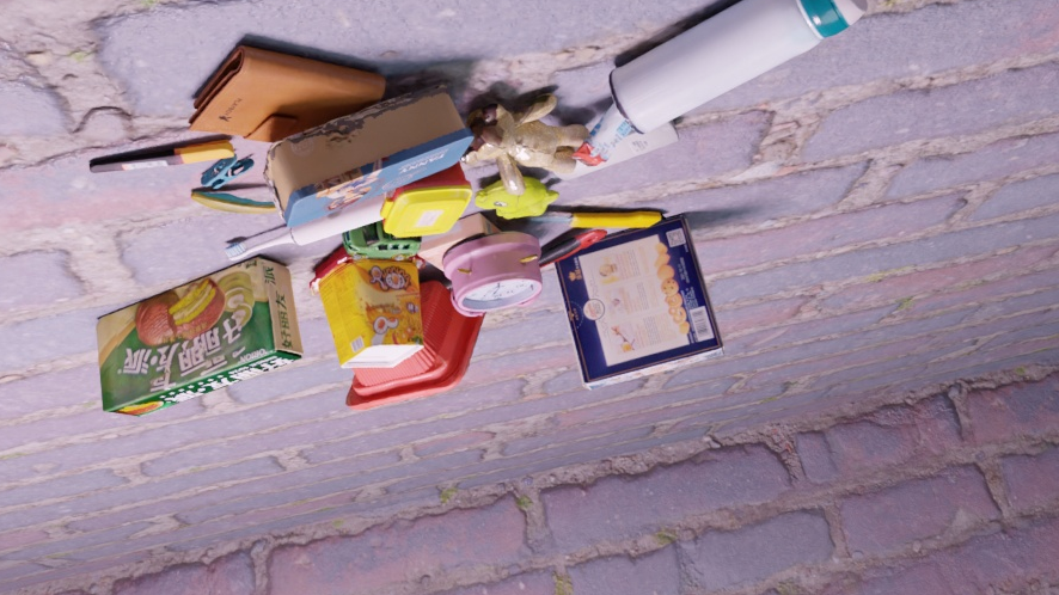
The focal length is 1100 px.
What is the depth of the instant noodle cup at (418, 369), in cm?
138.3
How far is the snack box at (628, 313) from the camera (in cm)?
139.8
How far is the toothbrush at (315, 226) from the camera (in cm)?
115.3
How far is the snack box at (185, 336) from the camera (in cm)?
125.4
